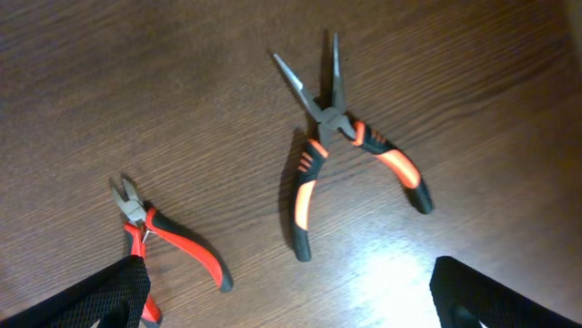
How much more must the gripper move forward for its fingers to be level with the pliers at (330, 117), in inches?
That'd be 5.3 inches.

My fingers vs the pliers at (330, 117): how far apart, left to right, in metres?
0.029 metres right, more or less.

